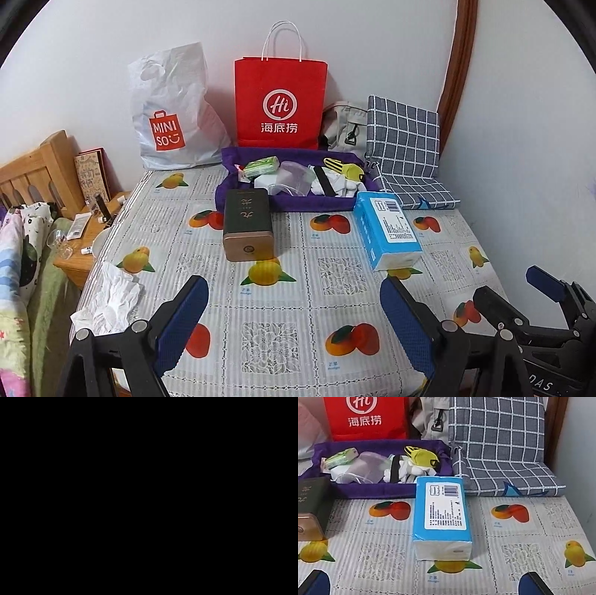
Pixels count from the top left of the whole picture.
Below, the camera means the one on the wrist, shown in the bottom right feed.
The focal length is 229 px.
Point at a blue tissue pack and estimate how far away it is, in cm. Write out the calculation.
Pixel: (443, 512)
Edges: (413, 518), (469, 519)
Size in pixels = sqrt((469 - 413)**2 + (519 - 518)**2) = 56 px
Physical size ~ 8.9 cm
Distance from the camera = focal length * physical size / size in pixels = 229 * 8.9 / 56 = 36.4 cm
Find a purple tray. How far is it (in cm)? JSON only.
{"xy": [360, 491], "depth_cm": 46.9}
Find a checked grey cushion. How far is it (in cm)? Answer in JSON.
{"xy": [498, 449], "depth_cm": 56.0}
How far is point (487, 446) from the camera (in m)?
0.557
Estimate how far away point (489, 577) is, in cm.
34.3
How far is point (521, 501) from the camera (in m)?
0.481
